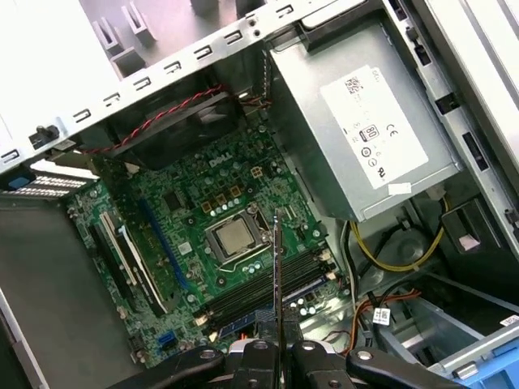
> open gripper how much for the CPU socket, in cm? Just the number.
6.7
> Camera-to-CPU socket range, in cm? Just the number.
35.3
